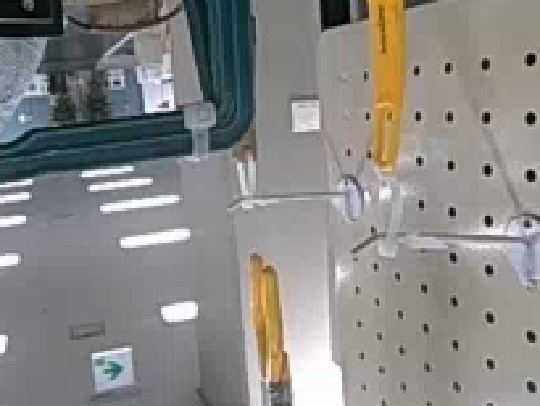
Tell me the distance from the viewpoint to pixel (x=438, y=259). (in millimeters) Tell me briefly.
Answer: About 387 mm.
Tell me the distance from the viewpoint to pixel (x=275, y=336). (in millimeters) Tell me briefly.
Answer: About 440 mm.
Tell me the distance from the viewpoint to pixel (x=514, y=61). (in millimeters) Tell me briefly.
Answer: About 307 mm.
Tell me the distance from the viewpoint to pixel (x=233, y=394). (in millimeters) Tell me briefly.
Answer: About 2553 mm.
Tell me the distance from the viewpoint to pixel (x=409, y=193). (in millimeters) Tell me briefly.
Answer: About 402 mm.
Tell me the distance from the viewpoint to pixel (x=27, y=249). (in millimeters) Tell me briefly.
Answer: About 3882 mm.
